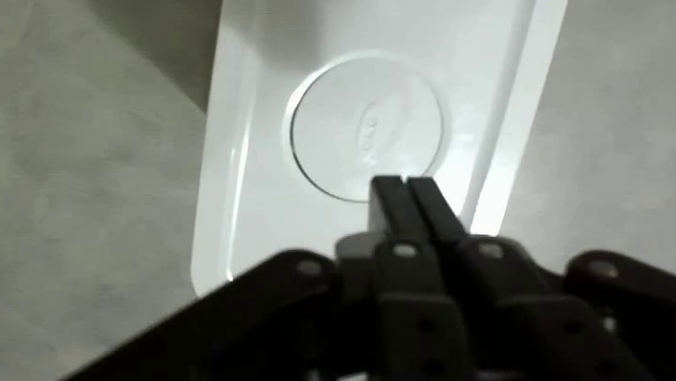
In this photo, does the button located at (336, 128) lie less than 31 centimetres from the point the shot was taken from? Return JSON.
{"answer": true}

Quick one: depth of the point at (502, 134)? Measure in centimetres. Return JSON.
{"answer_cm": 22.8}

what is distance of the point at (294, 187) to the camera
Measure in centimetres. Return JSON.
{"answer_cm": 22.7}

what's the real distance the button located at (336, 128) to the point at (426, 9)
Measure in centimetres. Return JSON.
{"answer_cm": 4.7}

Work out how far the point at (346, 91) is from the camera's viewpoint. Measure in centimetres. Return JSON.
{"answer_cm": 21.6}

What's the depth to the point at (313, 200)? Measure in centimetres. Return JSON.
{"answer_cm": 23.0}

